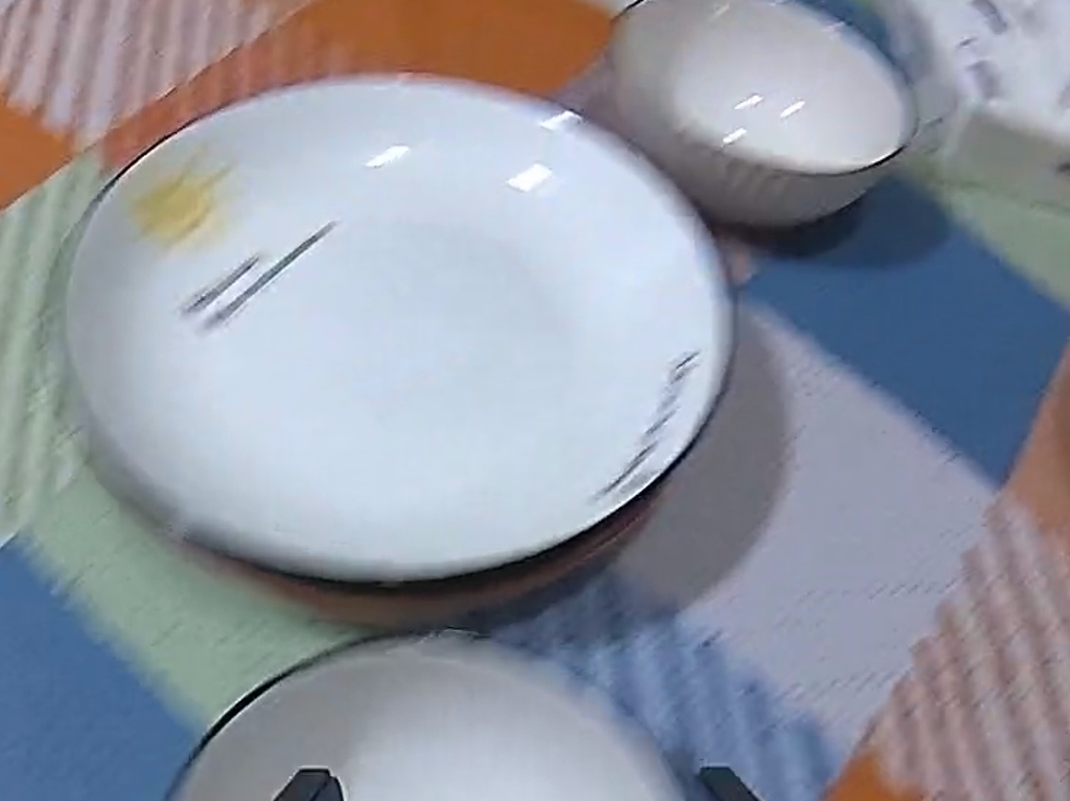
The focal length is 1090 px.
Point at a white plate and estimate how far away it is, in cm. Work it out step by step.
Pixel: (503, 341)
Opposite edges: (66, 330), (730, 330)
Size in the image = 730 − 66 = 664 px
Real size ≈ 19.6 cm
Depth = focal length × real size ÷ size in the image = 1090 × 19.6 ÷ 664 = 32.2 cm
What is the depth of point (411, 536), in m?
0.307
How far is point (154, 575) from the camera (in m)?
0.311
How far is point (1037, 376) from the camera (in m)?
0.399
